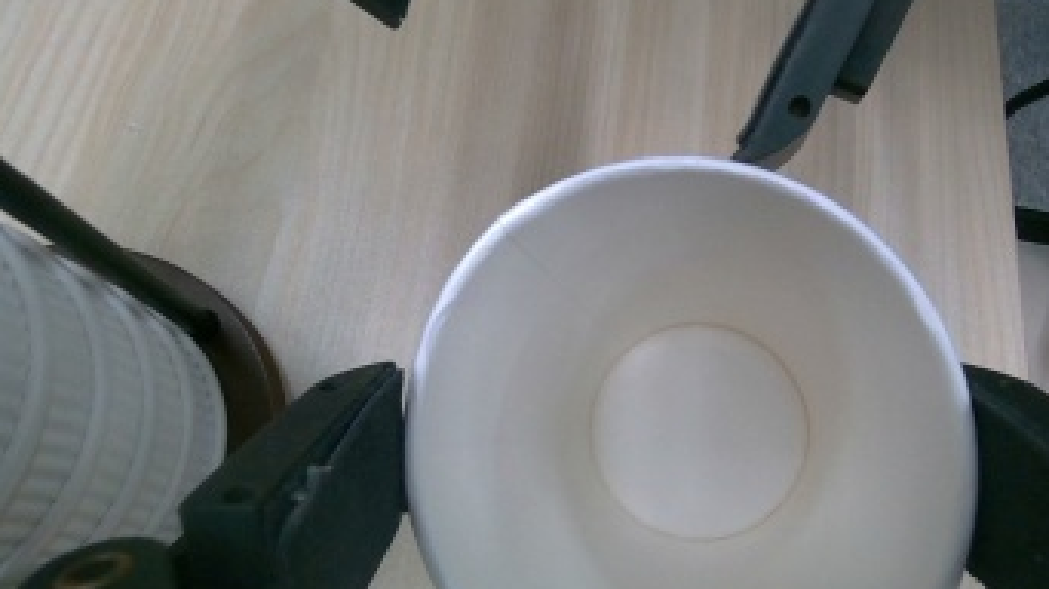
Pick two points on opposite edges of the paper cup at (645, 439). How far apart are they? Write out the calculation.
Physical size: about 6.9 cm
Opposite edges: (409, 435), (974, 446)
Size in pixels = sqrt((974 - 409)^2 + (446 - 435)^2) = 565 px
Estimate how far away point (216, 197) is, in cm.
19.3
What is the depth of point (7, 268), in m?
0.104
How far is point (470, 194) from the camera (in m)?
0.202
